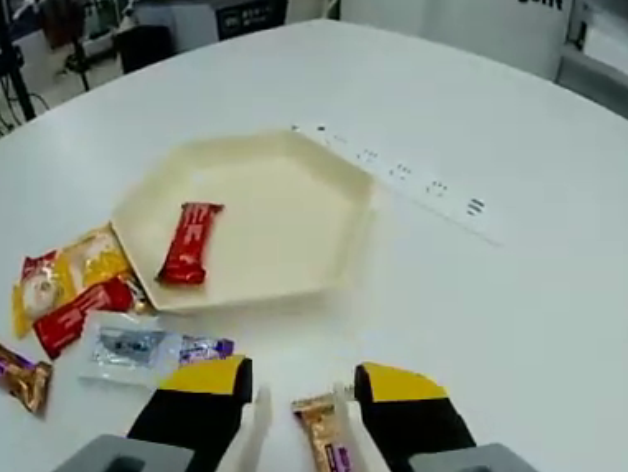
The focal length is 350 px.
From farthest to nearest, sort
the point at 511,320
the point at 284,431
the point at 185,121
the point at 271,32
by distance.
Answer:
the point at 271,32 > the point at 185,121 > the point at 511,320 > the point at 284,431

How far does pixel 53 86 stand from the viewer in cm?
300.9

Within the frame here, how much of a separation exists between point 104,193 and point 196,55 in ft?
1.639

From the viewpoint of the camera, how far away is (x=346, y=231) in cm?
27.3

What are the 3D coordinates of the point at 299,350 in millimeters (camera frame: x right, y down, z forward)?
(-9, 74, 215)

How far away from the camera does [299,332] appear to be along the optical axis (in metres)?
0.224

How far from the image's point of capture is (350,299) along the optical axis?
0.243 metres

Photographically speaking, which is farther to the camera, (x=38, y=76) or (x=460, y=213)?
(x=38, y=76)

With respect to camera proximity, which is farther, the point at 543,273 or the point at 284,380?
the point at 543,273

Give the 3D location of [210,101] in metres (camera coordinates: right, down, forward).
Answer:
(-0.157, -0.202, 0.483)

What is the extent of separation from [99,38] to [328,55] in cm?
416.9

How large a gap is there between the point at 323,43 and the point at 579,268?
0.699 m

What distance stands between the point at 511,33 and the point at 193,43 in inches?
85.67

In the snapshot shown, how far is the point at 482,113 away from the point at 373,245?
13.31 inches

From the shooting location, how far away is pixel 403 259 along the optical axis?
26.8 cm

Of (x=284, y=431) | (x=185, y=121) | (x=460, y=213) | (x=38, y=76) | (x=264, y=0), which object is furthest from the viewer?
(x=38, y=76)

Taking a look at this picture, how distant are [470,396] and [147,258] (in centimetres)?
25.1

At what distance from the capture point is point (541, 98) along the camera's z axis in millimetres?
536

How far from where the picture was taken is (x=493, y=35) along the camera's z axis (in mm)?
1864

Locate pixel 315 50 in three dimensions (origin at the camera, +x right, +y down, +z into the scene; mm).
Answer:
(7, -395, 671)

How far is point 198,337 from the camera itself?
21.1 centimetres

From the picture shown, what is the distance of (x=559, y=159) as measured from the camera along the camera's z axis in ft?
1.248

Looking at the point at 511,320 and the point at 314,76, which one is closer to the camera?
the point at 511,320
